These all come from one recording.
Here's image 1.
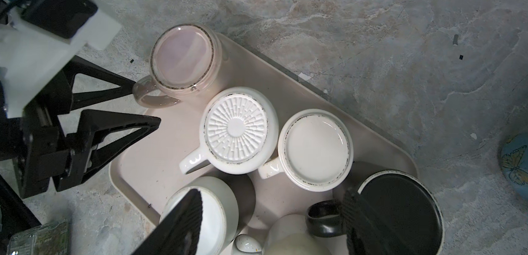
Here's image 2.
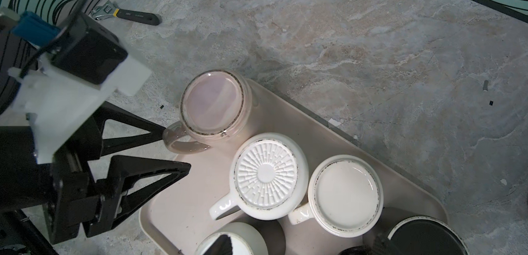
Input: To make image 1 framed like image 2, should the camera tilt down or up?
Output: up
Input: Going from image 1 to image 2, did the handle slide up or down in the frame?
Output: down
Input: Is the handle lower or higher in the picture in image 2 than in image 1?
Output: lower
